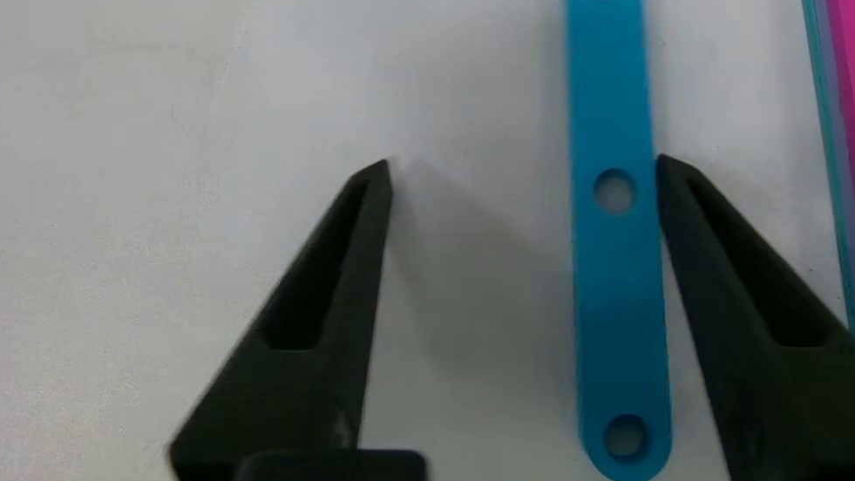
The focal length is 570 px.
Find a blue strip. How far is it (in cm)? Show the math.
Pixel: (617, 263)
Endpoints: (572, 215), (658, 211)
Size in the image = √((658 - 572)² + (215 - 211)²) = 86 px
True size ≈ 1.8 cm
Depth = focal length · true size / size in the image = 570 · 1.8 / 86 = 11.9 cm
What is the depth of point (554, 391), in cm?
12.1
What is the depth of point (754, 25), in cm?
13.6
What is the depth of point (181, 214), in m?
0.129
